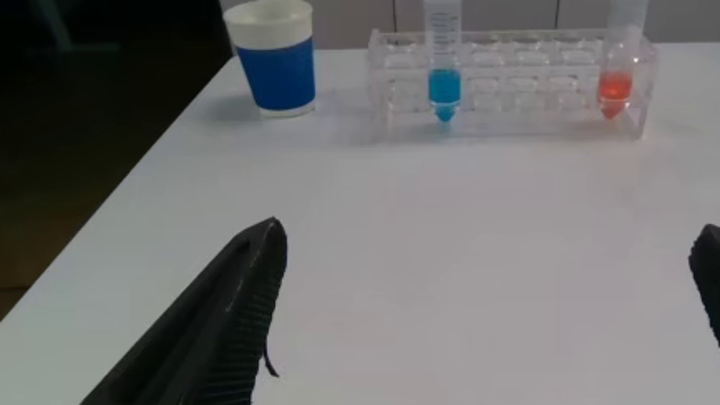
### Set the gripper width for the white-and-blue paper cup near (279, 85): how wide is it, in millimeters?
63 millimeters

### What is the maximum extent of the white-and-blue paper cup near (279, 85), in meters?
0.11 meters

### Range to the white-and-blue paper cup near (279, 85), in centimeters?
49 centimeters

